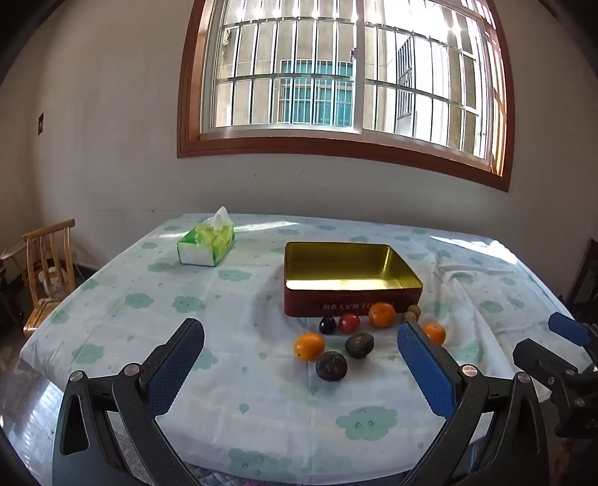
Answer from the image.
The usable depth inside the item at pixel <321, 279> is 2 in.
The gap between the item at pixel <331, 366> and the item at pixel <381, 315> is 4 in.
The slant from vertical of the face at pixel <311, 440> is 90°.
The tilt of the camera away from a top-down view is 67°.
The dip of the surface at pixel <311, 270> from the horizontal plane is 2°.
